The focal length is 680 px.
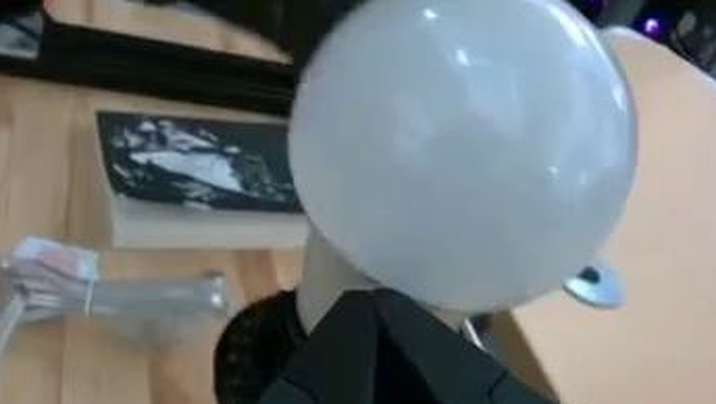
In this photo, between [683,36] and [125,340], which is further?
[683,36]

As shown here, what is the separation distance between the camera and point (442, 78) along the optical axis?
0.130 meters

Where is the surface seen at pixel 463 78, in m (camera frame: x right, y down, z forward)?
(0.020, -0.023, 0.130)

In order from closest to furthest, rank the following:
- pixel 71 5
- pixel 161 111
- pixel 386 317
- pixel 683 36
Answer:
pixel 386 317 → pixel 161 111 → pixel 71 5 → pixel 683 36

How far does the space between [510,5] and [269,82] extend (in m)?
0.523

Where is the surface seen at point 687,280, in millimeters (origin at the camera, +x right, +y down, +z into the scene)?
(312, 74, 659)

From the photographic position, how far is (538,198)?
132mm

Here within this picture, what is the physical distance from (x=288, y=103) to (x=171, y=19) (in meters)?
0.189

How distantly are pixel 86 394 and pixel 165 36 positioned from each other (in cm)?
42.6

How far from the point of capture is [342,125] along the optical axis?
133 millimetres

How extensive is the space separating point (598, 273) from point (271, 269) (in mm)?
306

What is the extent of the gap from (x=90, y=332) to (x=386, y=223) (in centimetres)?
29.9

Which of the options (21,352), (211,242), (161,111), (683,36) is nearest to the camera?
(21,352)

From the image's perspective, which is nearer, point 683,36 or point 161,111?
point 161,111

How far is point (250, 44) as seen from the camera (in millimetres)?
721

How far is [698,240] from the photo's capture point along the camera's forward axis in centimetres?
73.0

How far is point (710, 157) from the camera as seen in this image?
93.7cm

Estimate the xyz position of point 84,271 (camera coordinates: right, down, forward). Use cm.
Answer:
(-16.8, 4.3, 40.6)

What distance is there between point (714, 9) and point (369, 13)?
127.51 inches

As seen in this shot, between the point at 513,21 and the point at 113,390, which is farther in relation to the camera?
the point at 113,390

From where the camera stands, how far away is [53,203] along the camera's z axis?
17.50 inches

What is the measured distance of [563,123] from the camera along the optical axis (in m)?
0.131

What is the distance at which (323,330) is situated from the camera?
0.293 feet
